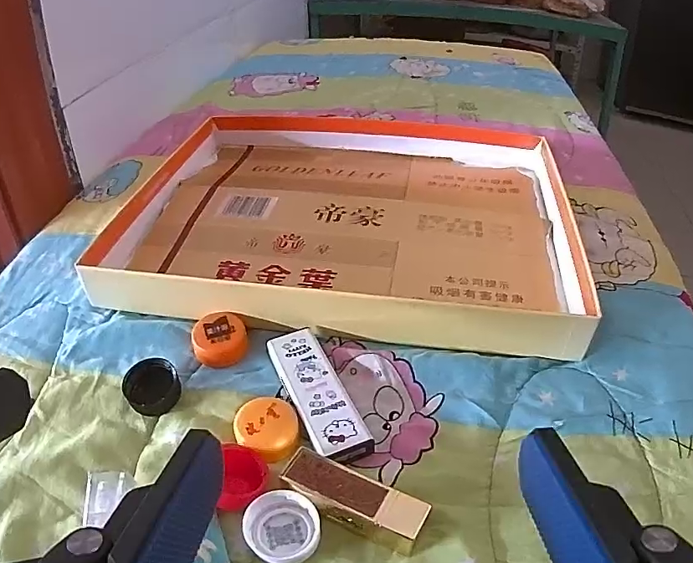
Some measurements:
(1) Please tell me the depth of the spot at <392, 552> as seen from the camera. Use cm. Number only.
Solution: 18.6
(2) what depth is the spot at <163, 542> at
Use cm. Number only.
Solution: 7.8
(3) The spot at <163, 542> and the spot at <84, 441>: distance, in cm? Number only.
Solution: 18.0
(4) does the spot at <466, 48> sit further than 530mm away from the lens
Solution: Yep.
